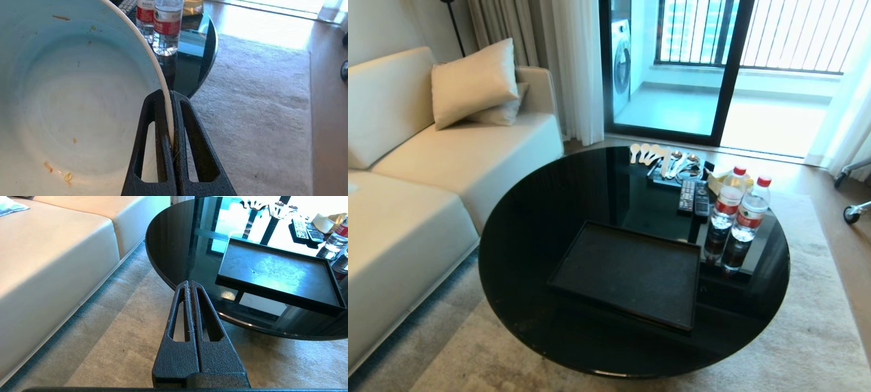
Measure the surface at (259,130) to the surface at (345,165), straight line. Give it in centimetres. Return JSON.
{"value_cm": 31.2}
From the viewpoint of this shot, is the surface at (259,130) under 50 centimetres away? Return JSON.
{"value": false}
If you measured straight from the surface at (249,113) to the surface at (314,156) with a ruler, what would you get in centimetres? Return JSON.
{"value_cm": 28.3}
How far into the scene is the surface at (260,7), counting from the camera in centimetres? Return JSON.
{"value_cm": 188.3}
What distance separates the surface at (228,109) from the camera in centimetres? Return JSON.
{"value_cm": 116.8}
